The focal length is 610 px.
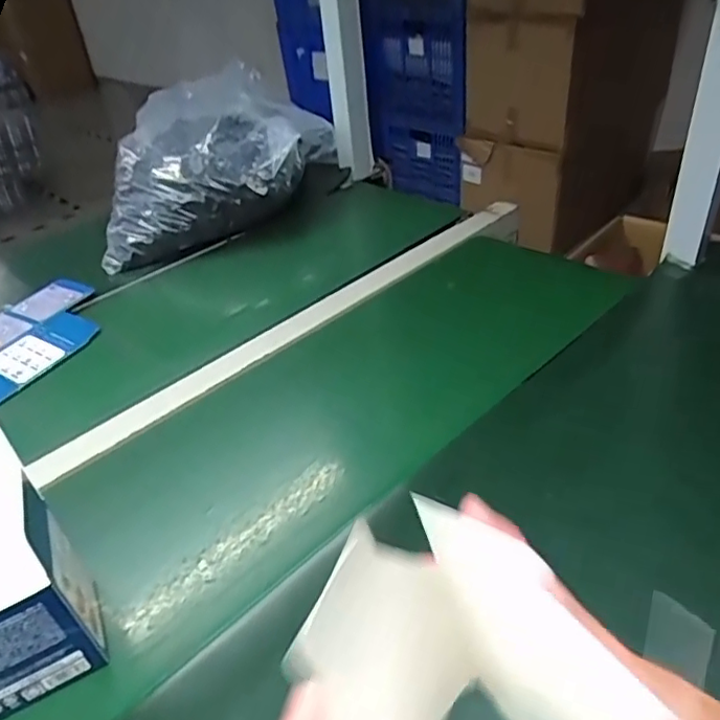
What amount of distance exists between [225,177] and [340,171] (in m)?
0.268

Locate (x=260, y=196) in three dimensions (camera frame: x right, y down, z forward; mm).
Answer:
(-140, -230, 851)

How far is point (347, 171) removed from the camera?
3.353 ft

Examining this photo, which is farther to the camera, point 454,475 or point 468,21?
point 468,21

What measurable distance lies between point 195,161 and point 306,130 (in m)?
0.214

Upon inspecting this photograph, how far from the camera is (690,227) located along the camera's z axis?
1286 millimetres

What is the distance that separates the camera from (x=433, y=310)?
30.78 inches

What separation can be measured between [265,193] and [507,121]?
1272mm

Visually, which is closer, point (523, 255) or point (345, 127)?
point (523, 255)

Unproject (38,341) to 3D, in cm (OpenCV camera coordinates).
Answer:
(-37.8, -2.2, 71.3)

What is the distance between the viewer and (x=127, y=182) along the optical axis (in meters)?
0.852

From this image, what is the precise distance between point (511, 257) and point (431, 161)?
1.442 metres

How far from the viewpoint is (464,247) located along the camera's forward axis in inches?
31.20

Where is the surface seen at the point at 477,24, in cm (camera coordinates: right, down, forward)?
(31.1, -88.5, 160.2)

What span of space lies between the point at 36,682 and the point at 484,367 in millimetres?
641

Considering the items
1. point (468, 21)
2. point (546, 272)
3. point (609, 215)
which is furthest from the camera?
point (609, 215)

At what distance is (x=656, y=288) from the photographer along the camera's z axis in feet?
2.315

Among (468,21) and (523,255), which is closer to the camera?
(523,255)

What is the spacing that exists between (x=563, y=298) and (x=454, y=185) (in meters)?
1.517

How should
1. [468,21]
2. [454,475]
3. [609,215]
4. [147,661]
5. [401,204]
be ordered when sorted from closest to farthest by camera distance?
[147,661] → [454,475] → [401,204] → [468,21] → [609,215]

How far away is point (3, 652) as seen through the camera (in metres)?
0.367

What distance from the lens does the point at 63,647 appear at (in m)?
0.388

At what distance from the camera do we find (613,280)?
74.7 centimetres
